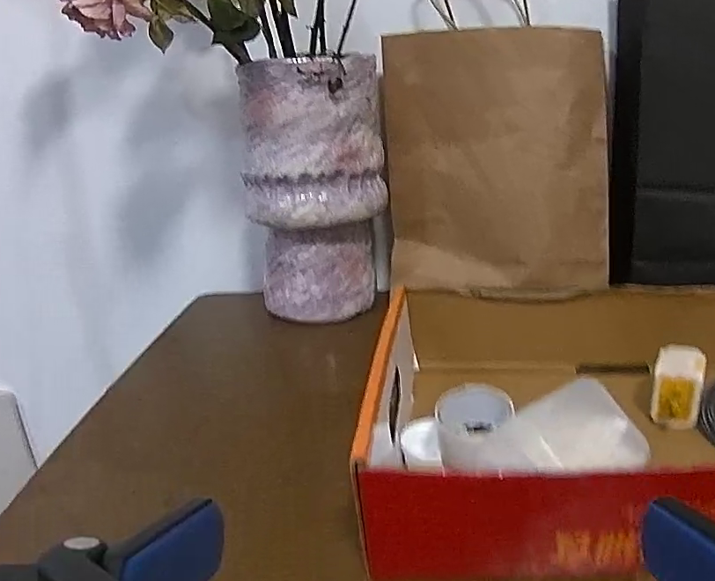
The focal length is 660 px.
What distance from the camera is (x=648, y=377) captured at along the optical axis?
1.504ft

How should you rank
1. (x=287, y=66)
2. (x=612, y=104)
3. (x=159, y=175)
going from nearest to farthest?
(x=287, y=66)
(x=612, y=104)
(x=159, y=175)

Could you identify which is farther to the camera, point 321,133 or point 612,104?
point 612,104

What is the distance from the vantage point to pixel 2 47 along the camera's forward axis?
2.233 ft

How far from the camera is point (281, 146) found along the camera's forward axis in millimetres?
542

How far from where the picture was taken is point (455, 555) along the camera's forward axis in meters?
0.280

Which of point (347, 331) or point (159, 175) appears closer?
point (347, 331)

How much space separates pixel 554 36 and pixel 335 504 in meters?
0.437

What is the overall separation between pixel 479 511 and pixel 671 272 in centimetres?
36.2

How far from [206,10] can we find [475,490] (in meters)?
0.454

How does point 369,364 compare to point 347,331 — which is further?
point 347,331

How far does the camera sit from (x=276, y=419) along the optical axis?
0.449 meters

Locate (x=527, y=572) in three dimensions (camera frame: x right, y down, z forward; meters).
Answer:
(0.077, 0.131, 0.279)

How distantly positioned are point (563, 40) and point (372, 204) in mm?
228

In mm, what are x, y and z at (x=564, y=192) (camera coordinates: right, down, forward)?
(184, -90, 566)

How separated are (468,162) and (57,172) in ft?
1.581

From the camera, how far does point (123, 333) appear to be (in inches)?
30.82

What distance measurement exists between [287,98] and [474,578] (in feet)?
1.305

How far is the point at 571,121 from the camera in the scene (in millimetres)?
555

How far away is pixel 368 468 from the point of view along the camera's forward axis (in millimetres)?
270

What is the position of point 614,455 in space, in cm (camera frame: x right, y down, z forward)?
(12.8, 8.2, 30.4)

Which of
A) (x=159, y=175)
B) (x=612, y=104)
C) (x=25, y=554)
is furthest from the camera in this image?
(x=159, y=175)

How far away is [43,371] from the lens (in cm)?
82.7
